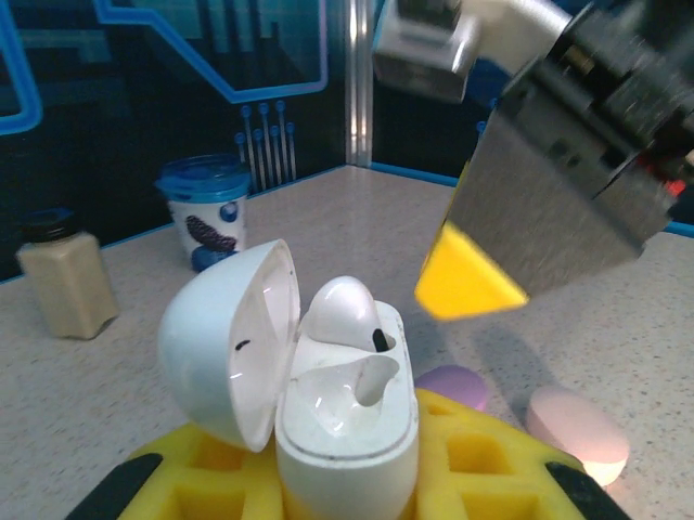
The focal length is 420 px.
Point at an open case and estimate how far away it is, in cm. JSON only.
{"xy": [347, 434], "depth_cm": 5.4}
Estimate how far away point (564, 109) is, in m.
0.13
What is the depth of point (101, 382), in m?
0.31
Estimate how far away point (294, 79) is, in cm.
72.2
